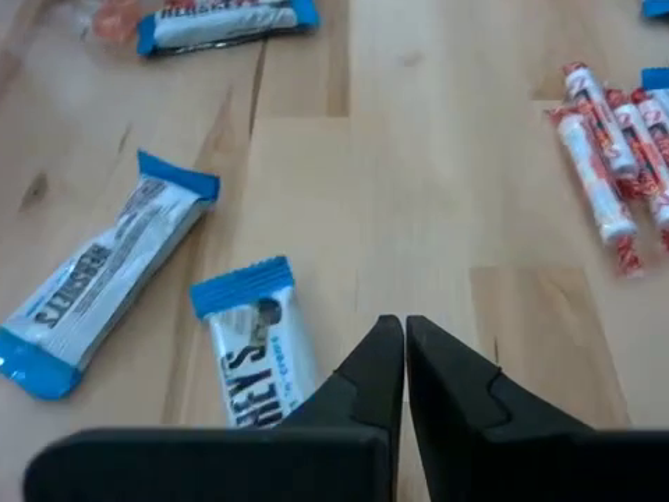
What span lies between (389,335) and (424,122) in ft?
0.456

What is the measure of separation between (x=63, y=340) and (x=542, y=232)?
0.559 ft

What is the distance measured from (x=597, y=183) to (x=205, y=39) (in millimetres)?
197

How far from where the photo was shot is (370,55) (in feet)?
0.758

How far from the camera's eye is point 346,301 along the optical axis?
15.7 centimetres

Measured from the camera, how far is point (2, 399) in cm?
14.4

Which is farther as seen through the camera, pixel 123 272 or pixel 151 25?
pixel 151 25

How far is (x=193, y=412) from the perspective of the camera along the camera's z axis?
140 millimetres

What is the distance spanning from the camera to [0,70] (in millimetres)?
233

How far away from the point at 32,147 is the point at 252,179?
0.327 feet

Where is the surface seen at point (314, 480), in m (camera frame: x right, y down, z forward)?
(-0.002, 0.018, 0.036)

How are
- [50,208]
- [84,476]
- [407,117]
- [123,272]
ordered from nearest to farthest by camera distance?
1. [84,476]
2. [123,272]
3. [50,208]
4. [407,117]

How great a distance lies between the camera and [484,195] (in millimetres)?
180

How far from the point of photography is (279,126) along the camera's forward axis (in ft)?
0.673

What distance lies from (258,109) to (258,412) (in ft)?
0.455

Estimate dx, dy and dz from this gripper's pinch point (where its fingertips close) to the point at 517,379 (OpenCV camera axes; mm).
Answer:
(41, 21, 31)

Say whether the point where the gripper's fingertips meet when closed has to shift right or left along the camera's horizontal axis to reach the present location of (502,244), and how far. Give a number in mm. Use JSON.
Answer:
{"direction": "right", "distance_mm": 46}

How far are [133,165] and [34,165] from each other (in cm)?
4.2

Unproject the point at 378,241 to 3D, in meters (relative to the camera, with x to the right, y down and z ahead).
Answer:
(0.017, -0.003, 0.170)

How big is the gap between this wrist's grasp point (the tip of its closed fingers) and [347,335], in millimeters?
45

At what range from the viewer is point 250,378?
136 millimetres

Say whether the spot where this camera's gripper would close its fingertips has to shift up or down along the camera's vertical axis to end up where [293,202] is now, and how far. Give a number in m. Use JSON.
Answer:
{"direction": "up", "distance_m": 0.039}

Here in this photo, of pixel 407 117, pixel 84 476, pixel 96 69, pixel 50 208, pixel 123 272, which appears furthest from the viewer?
pixel 96 69

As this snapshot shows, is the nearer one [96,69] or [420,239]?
[420,239]

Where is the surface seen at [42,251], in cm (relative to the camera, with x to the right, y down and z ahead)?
(-10.8, 0.0, 17.4)

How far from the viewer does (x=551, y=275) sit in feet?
0.523

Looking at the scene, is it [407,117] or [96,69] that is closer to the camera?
[407,117]
